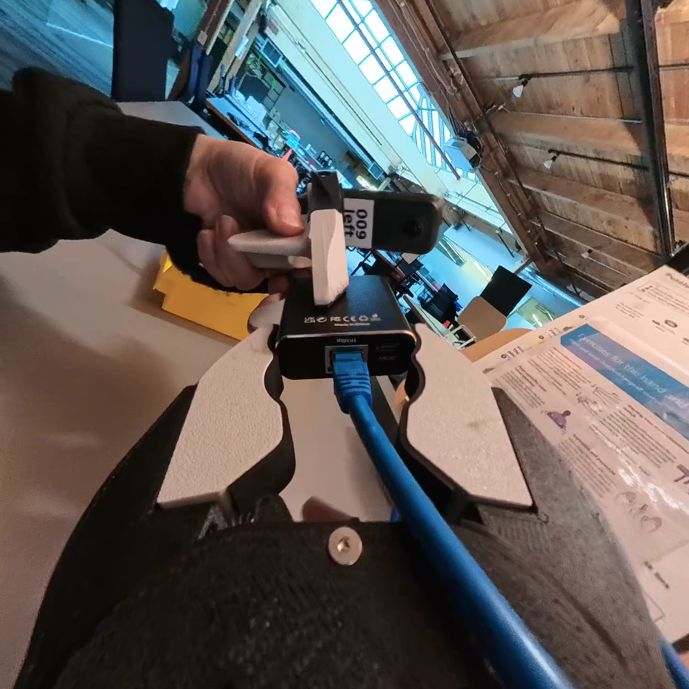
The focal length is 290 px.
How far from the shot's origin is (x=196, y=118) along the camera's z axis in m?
1.354

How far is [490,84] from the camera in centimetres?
430.0

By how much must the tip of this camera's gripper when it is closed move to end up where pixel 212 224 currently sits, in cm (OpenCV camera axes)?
(-9.4, -7.7, 6.0)

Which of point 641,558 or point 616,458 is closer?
point 641,558

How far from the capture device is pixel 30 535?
0.161m

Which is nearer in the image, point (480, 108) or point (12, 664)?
point (12, 664)

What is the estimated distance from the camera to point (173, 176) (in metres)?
0.196

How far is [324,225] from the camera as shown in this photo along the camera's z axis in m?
0.136

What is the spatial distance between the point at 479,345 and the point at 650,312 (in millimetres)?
219

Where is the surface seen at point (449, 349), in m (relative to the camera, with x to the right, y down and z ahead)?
(0.039, 0.002, 0.107)

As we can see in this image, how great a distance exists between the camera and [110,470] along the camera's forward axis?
0.207 m

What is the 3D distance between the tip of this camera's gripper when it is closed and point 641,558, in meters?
0.339

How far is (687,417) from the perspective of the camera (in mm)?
300

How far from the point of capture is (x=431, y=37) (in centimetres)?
412.3

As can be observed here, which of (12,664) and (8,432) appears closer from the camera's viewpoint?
(12,664)

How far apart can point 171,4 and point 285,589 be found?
22.484 ft

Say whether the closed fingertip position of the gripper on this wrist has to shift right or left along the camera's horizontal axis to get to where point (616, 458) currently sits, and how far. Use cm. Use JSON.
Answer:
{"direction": "right", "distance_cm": 27.9}

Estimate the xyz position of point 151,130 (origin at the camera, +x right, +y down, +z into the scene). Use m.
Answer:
(-0.131, -0.146, 0.197)

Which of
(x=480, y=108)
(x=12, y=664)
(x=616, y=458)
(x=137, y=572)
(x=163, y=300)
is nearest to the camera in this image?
(x=137, y=572)

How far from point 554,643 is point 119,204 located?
0.950ft

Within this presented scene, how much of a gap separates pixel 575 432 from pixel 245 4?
263.44 inches

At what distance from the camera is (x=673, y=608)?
0.230m

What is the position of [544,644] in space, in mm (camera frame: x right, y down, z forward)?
(28, 42, 40)

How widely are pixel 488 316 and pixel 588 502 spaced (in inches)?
79.66

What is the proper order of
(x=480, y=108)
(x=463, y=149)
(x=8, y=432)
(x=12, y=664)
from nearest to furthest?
(x=12, y=664) → (x=8, y=432) → (x=480, y=108) → (x=463, y=149)

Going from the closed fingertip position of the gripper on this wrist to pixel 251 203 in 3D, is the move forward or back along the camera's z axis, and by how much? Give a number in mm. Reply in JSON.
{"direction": "forward", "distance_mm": 42}

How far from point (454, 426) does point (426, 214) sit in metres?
0.192
